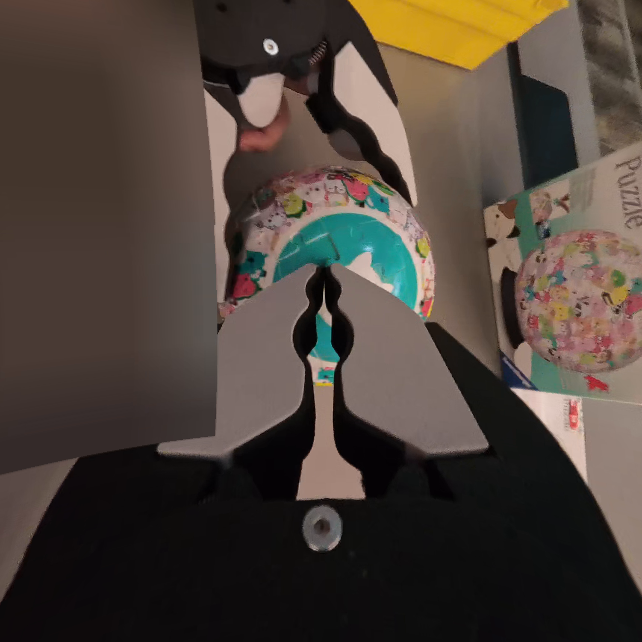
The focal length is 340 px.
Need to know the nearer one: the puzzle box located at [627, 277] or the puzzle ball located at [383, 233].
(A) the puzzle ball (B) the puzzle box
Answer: A
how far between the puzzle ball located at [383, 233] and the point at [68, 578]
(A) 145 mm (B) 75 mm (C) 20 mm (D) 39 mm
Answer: A
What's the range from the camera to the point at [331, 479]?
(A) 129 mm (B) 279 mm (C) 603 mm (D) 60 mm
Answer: B
